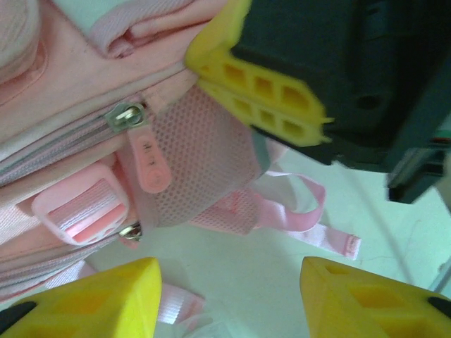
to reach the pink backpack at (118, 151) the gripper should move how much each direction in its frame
0.050 m left, 0.024 m up, 0.045 m forward.
